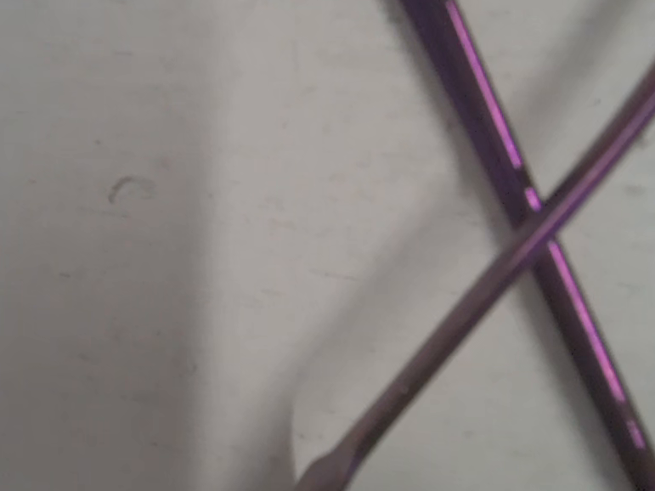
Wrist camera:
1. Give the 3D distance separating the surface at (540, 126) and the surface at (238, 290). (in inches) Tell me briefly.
The estimated distance from the surface at (238, 290) to the surface at (540, 126) is 2 inches.
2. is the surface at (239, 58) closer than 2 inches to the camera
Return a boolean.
False
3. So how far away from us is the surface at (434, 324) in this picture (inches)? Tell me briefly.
The camera sees the surface at (434, 324) at a depth of 3 inches.
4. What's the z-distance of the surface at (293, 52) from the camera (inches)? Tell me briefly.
The camera sees the surface at (293, 52) at a depth of 3 inches.
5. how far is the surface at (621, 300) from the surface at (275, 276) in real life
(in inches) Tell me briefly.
The surface at (275, 276) and the surface at (621, 300) sit about 2 inches from each other.
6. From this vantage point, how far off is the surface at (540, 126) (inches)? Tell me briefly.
The surface at (540, 126) has a depth from the camera of 3 inches.
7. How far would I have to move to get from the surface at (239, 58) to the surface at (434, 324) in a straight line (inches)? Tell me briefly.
The surface at (434, 324) lies at a distance from the surface at (239, 58) of about 2 inches.
